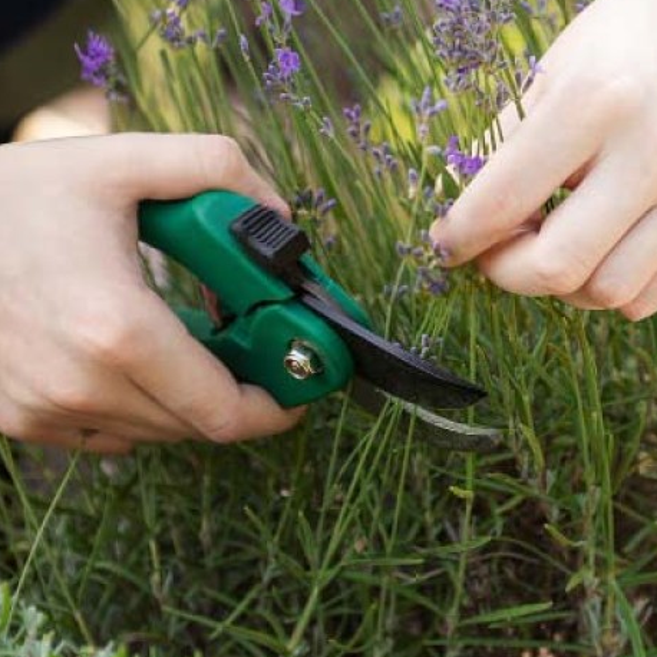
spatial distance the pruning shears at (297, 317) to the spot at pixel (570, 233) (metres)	0.09
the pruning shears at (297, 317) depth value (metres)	0.77
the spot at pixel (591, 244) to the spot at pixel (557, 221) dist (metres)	0.01
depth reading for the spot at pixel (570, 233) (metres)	0.73
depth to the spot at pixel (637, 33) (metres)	0.76
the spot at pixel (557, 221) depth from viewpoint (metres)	0.73
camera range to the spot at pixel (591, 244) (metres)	0.74
